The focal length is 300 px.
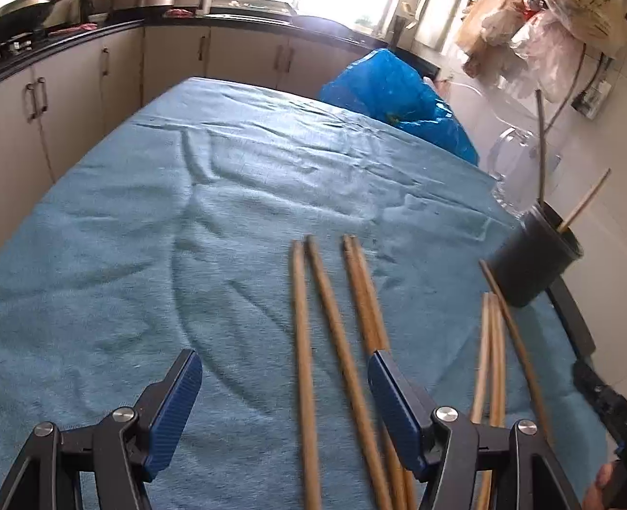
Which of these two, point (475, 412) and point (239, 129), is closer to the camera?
point (475, 412)

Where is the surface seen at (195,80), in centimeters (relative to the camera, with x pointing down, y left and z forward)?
(-32.1, 20.4, 44.1)

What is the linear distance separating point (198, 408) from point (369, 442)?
9.8 centimetres

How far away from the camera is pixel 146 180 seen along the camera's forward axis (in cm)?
23.3

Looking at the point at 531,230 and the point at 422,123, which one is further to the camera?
the point at 422,123

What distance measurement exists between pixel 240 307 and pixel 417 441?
0.139 m

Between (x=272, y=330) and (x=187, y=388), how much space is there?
92 mm

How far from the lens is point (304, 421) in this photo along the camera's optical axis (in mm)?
144

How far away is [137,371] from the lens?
0.132 meters

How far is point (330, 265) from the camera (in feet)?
0.759

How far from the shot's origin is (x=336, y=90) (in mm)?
646

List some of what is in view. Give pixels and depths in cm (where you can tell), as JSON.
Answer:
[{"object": "wok", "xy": [22, 11]}, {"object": "blue bag", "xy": [400, 93], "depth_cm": 71.3}, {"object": "dark round holder", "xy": [535, 258], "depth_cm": 24.4}, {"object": "blue cloth", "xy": [143, 243], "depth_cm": 18.9}]

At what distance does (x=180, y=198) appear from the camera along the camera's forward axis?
0.753 feet

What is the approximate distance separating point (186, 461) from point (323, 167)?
30.7cm

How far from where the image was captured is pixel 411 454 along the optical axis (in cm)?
6.6

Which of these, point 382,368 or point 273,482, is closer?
point 382,368

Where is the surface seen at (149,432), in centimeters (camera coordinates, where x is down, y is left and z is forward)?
(4.5, 4.2, 5.8)

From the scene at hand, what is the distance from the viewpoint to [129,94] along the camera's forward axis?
1119mm
